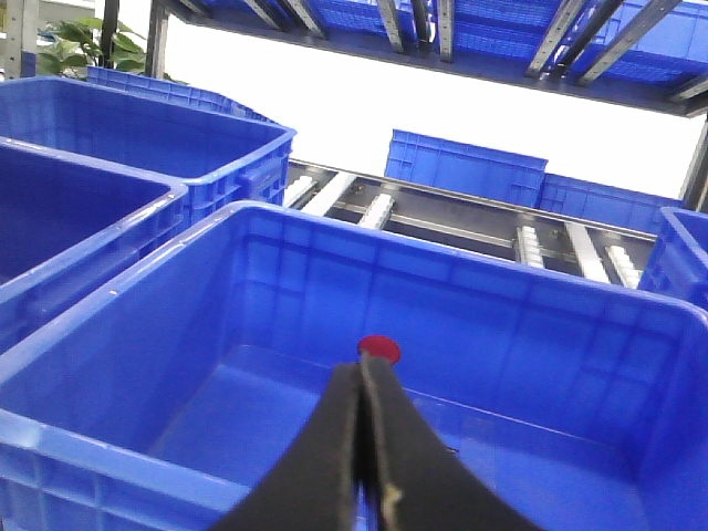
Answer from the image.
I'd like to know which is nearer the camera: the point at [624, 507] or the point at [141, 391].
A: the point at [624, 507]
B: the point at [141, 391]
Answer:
B
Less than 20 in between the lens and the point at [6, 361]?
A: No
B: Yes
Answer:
B
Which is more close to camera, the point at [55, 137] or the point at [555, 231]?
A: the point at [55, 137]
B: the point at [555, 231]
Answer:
A
